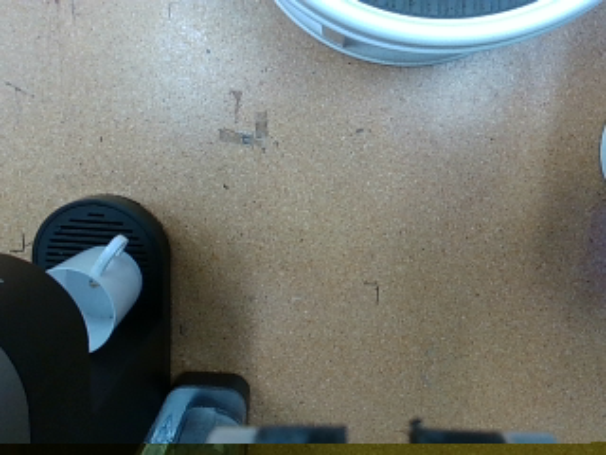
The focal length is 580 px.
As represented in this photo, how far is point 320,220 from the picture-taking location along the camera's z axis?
0.544 metres

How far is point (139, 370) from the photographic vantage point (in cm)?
47.9

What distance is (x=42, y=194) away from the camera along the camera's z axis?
1.787ft

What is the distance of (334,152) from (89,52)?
23.3 centimetres

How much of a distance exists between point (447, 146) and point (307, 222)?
146 mm

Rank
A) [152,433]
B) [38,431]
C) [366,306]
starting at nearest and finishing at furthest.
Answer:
[38,431] < [152,433] < [366,306]

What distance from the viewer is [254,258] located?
0.554 meters

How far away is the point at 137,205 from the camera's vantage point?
53.7 centimetres

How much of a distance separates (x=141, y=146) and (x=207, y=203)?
79 millimetres

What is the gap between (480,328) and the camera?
565 millimetres

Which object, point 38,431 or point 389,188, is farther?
point 389,188

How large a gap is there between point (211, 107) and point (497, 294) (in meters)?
0.321

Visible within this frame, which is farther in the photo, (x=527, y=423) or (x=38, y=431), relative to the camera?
(x=527, y=423)

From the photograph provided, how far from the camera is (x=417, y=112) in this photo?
52.2cm

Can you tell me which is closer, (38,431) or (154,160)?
(38,431)

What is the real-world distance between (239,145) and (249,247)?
97 millimetres

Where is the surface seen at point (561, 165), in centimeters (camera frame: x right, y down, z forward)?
(22.5, -5.5, 52.8)

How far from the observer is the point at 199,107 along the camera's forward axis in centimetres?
52.3

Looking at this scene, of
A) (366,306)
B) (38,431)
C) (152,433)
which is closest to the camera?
(38,431)

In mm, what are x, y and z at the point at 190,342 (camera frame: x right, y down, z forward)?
(-121, 115, 575)

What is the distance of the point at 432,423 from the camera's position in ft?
1.931

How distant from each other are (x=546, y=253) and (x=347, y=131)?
8.62 inches

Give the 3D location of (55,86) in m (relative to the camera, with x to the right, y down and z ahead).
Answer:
(-0.230, -0.125, 0.522)
